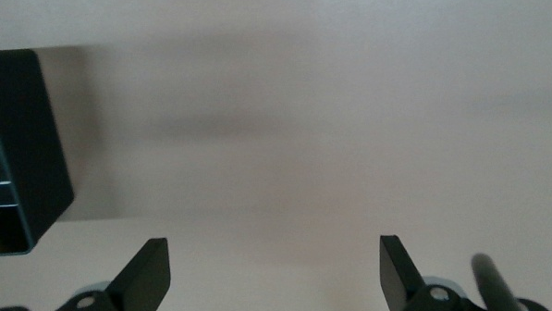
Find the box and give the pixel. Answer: (x=29, y=156)
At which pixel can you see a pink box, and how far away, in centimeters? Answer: Not visible.
